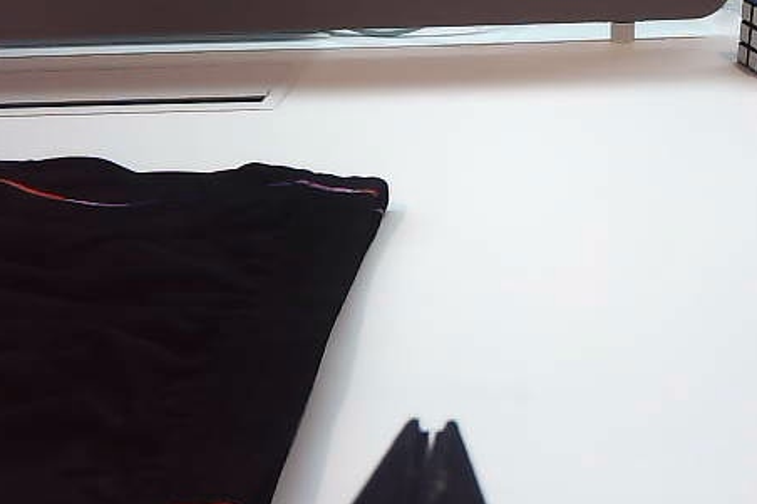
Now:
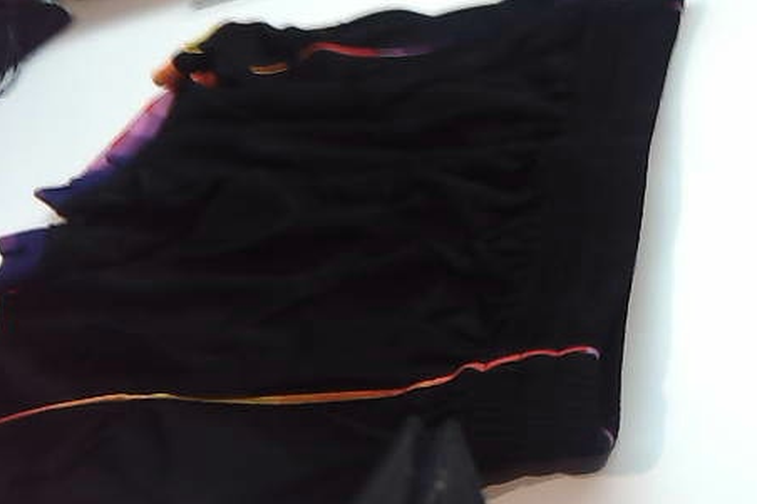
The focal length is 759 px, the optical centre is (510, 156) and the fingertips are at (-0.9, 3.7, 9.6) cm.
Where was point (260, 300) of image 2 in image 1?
out of view
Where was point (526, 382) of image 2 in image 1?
out of view
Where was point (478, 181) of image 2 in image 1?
[150, 340]
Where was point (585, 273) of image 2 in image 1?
[244, 437]
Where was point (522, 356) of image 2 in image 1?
out of view
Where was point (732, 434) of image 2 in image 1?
out of view
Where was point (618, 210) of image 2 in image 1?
[288, 383]
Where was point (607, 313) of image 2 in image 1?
[257, 476]
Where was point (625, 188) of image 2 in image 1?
[299, 363]
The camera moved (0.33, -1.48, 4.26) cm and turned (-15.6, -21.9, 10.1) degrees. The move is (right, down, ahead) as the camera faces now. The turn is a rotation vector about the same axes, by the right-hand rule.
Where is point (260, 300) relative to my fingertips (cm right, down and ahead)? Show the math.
Same point in image 1: out of view, so can't triangulate
Depth ≈ 34.1 cm
Right of the camera = (x - centre x) * depth / focal length = (260 - 510) * 34.1 / 759 = -11.2 cm
Down from the camera = (y - centre y) * depth / focal length = (300 - 156) * 34.1 / 759 = 6.5 cm
Offset = (right, down, depth) - fingertips = (-11.2, 6.5, 34.1) - (-0.9, 3.7, 9.6) = (-10.3, 2.8, 24.5) cm
Would closing now pinch that exact spot? no
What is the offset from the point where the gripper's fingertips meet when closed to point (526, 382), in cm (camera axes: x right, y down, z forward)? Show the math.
Same point in image 1: out of view, so can't triangulate
Depth ≈ 24.1 cm
Right of the camera = (x - centre x) * depth / focal length = (526 - 510) * 24.1 / 759 = 0.5 cm
Down from the camera = (y - centre y) * depth / focal length = (382 - 156) * 24.1 / 759 = 7.2 cm
Offset = (right, down, depth) - fingertips = (0.5, 7.2, 24.1) - (-0.9, 3.7, 9.6) = (1.4, 3.5, 14.5) cm
Would closing now pinch that exact spot? no
